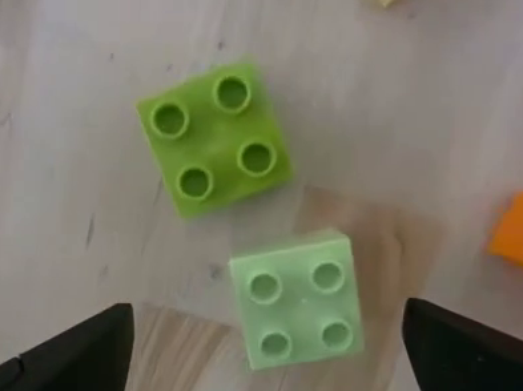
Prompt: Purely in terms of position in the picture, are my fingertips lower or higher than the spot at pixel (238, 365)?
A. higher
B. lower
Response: A.

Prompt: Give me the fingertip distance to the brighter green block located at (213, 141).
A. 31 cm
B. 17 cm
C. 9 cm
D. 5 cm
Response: D.

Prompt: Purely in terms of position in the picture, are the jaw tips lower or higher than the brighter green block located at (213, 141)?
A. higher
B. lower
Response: B.

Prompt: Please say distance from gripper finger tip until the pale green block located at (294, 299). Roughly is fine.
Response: 1 cm

